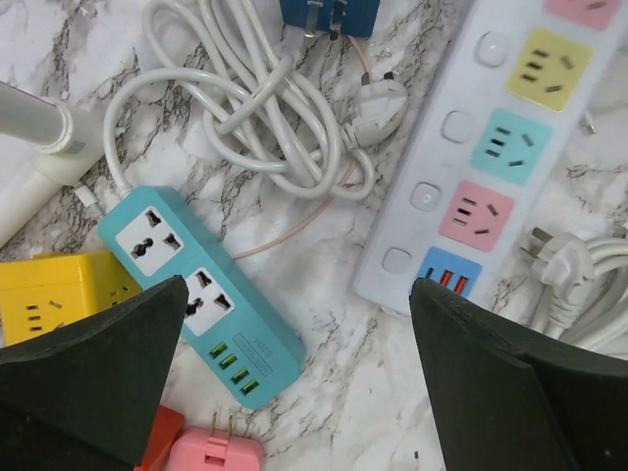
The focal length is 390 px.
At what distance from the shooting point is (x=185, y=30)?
0.266 meters

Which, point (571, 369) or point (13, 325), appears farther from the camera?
point (13, 325)

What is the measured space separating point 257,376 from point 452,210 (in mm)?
159

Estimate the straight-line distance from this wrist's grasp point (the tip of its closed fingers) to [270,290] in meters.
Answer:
0.129

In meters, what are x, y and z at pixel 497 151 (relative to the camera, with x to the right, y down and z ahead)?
(0.100, -0.049, 0.211)

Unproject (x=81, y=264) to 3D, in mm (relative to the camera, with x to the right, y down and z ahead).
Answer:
(-135, 14, 219)

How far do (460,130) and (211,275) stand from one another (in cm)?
17.0

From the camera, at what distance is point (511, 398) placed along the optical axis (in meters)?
0.074

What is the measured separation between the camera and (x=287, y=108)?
0.264 m

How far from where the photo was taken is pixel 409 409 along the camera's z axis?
27.4 cm

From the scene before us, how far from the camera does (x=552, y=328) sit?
0.240 metres

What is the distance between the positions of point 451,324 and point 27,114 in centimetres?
22.6

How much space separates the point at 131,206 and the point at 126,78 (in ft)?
0.328

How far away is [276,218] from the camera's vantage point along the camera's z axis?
0.887ft

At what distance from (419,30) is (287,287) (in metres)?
0.197

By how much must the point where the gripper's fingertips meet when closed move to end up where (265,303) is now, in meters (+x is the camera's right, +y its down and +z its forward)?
(-0.029, 0.025, 0.115)

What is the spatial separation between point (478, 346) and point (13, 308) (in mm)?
255

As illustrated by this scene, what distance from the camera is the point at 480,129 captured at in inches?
8.25

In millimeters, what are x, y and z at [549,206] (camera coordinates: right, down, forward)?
(158, -23, 259)

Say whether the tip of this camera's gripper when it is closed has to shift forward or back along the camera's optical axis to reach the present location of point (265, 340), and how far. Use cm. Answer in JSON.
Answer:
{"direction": "forward", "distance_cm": 9.5}

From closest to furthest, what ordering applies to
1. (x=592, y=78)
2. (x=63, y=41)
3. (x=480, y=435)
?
(x=480, y=435)
(x=592, y=78)
(x=63, y=41)

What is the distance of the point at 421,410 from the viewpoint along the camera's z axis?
10.78 inches

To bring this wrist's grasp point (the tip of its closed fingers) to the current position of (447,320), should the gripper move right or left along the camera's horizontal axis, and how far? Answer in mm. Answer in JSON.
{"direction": "right", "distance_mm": 43}

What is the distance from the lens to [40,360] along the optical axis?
74 mm

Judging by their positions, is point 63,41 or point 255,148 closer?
point 255,148

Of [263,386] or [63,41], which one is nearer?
[263,386]

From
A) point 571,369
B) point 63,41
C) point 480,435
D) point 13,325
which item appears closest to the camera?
point 571,369
